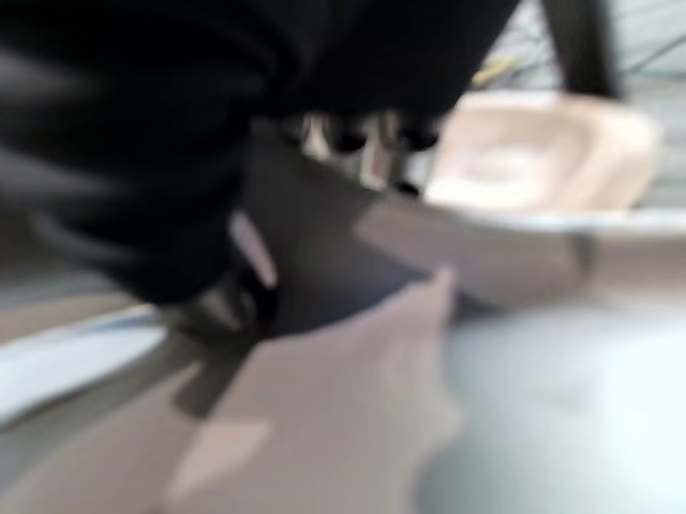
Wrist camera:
**Question:** I need to know if point (163,477) is closer than 4.3 inches to the camera. (yes/no)
**Answer:** Yes

**Question:** What's the front-to-back distance from point (261,469) to point (34,277), relative to the camera? (Unit: inches)
**Answer:** 2.0 inches

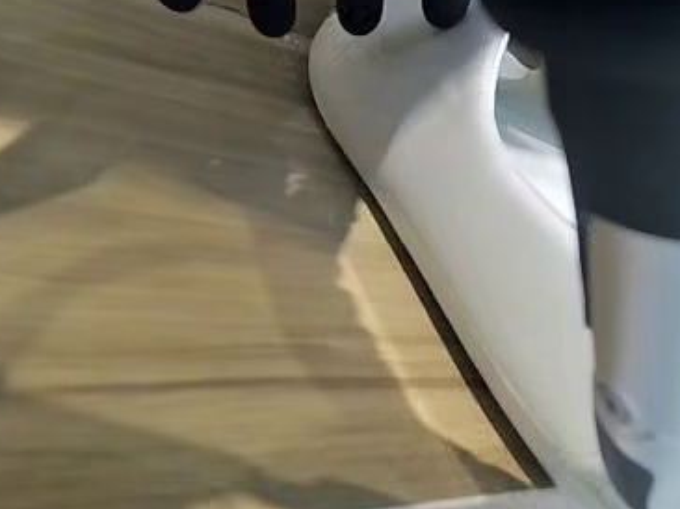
**Question:** I need to know if point (614,480) is closer than 2.2 inches to the camera. (yes/no)
**Answer:** No

**Question:** What's the front-to-back distance from point (456,469) to point (402,52), relative to the camera? (Unit: inches)
**Answer:** 2.0 inches

